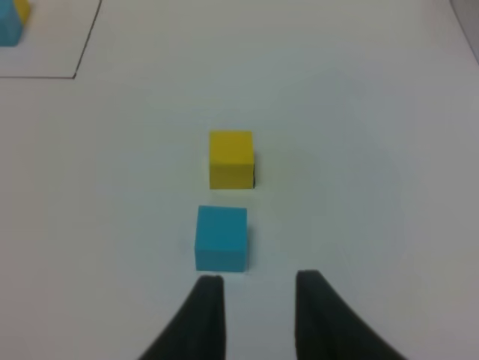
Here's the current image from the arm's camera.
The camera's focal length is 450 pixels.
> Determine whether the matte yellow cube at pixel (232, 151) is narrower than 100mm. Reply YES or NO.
YES
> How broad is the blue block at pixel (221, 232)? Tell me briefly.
The blue block at pixel (221, 232) measures 40mm across.
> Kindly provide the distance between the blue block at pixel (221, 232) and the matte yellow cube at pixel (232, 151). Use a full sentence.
The distance from the blue block at pixel (221, 232) to the matte yellow cube at pixel (232, 151) is 85mm.
